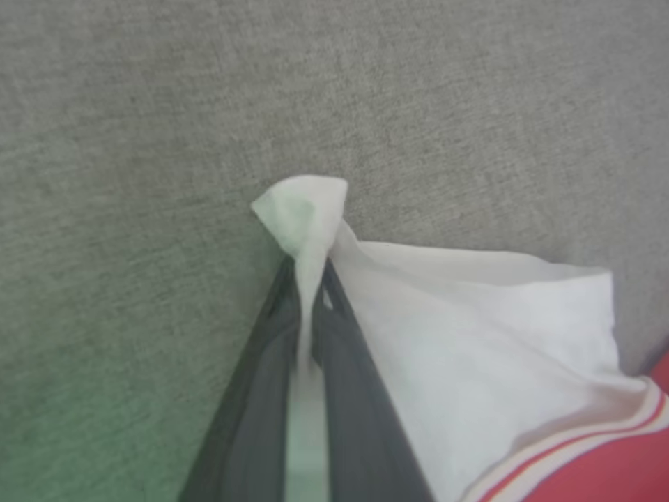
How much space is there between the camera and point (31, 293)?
63 mm

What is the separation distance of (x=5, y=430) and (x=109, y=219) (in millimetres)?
48

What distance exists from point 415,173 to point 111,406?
8.8 centimetres

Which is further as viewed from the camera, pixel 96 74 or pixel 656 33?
pixel 656 33

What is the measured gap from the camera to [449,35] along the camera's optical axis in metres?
0.086

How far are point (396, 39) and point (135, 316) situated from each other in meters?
0.087

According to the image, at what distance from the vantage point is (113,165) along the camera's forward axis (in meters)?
0.065

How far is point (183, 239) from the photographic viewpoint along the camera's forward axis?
71mm

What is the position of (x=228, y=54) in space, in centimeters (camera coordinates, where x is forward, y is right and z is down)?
(6.9, -2.2, -4.1)

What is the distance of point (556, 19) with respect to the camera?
0.097 metres

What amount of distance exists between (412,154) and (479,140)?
2.1cm

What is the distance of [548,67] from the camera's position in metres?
0.098

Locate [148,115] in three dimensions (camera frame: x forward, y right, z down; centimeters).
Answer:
(6.6, -3.7, -2.7)

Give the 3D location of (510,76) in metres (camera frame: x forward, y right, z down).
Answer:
(0.093, 0.048, -0.048)

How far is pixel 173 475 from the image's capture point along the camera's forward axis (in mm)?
77

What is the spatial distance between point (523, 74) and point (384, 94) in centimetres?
4.4

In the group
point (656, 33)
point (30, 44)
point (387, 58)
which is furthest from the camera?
point (656, 33)

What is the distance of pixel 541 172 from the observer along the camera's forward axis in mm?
102

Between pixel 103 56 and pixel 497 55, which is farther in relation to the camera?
pixel 497 55

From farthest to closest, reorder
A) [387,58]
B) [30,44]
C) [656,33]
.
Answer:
[656,33] → [387,58] → [30,44]

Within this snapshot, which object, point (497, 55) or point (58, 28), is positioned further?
point (497, 55)

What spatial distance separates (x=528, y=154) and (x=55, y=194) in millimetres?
117

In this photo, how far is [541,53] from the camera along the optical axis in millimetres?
97
